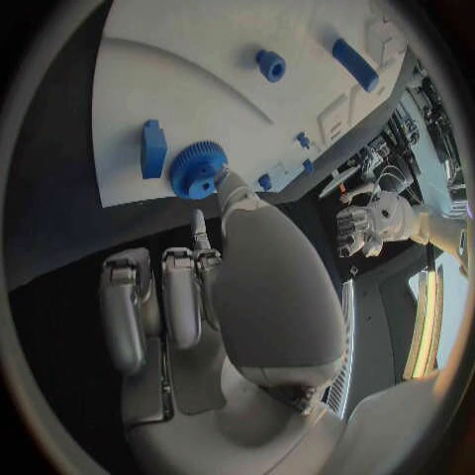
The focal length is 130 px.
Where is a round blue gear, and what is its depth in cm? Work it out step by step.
Location: (193, 170)
Edges: (183, 198), (209, 142)
Size in the image = √((209 - 183)² + (198 - 142)²) = 62 px
Real size ≈ 5.5 cm
Depth = focal length × real size / size in the image = 130 × 5.5 / 62 = 11.5 cm
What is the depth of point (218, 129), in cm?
10.0
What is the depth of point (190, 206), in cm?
20.3
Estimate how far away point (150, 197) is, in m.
0.126
